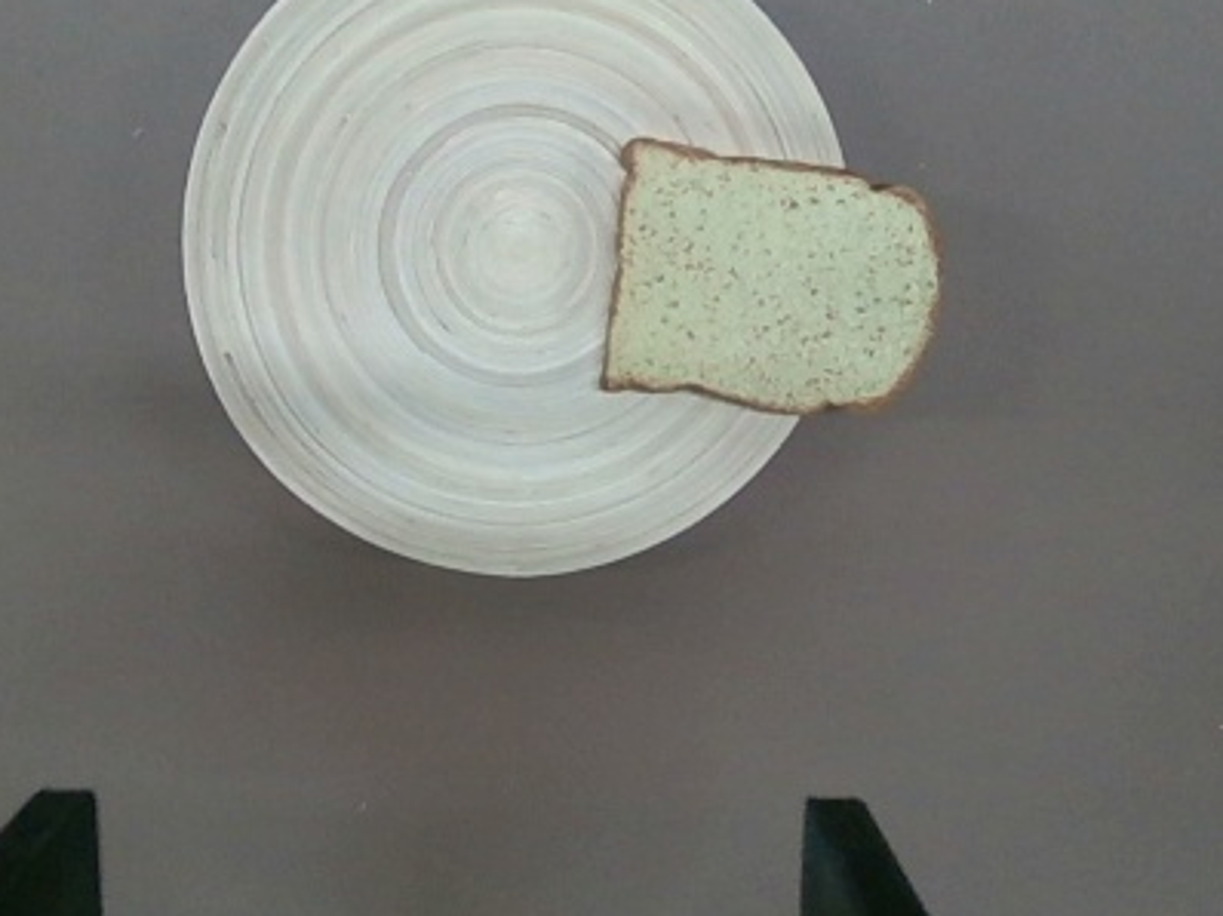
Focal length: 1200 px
1. The bread at (778, 281): how wide? No need to be exact.
14 cm
2. Guess how far the bread at (778, 281) is from the lens. No need to be exact.
52 cm
